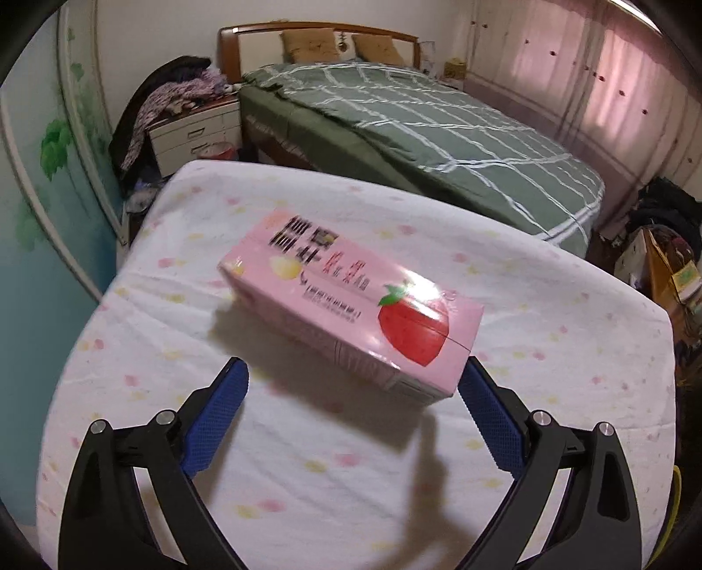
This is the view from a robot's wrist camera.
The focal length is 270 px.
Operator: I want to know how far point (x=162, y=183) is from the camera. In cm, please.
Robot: 132.4 centimetres
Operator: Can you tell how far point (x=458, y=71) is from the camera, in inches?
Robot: 84.0 inches
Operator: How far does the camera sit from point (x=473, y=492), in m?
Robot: 0.097 metres
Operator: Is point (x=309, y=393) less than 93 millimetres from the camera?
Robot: nope
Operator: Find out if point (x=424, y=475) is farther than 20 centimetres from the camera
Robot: nope
